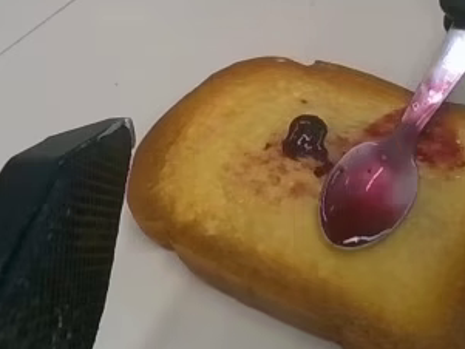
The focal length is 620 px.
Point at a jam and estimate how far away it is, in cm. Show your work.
Location: (308, 138)
Endpoints: (283, 143), (325, 143)
Span in the image = 325 - 283 = 42 px
Real span ≈ 1.6 cm
Distance = focal length × real span / span in the image = 620 × 1.6 / 42 = 23.6 cm
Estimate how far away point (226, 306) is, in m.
0.20
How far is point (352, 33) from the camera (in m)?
0.32
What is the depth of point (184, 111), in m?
0.25
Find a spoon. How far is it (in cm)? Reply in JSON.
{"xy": [394, 158], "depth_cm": 20.5}
